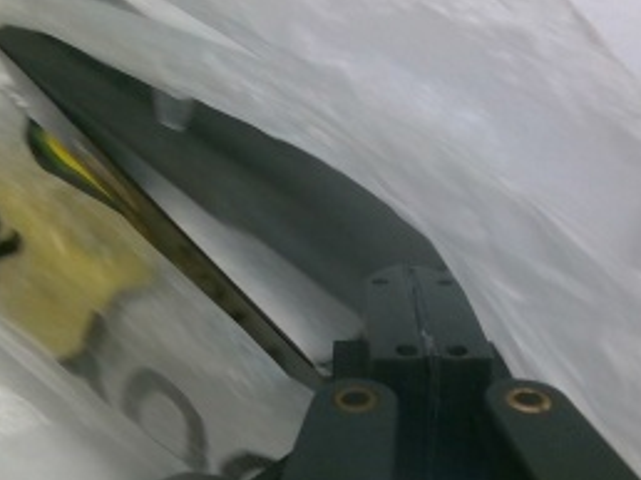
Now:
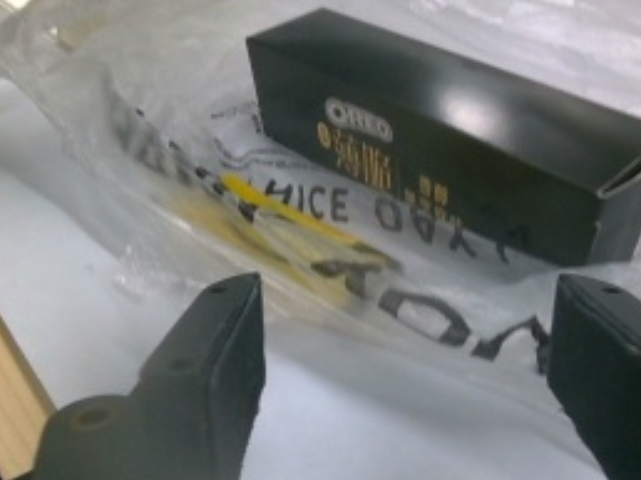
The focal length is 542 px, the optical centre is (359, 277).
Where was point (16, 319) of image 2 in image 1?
out of view
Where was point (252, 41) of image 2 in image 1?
out of view
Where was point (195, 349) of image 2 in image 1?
on the gripper
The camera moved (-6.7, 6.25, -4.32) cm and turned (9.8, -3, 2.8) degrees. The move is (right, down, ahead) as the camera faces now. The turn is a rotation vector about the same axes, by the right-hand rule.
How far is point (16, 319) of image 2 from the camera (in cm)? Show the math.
Match in image 1: out of view, so can't triangulate
Depth by eye ≈ 20.9 cm
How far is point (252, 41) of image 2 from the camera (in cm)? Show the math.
Match in image 1: out of view, so can't triangulate
Depth by eye ≈ 24.0 cm
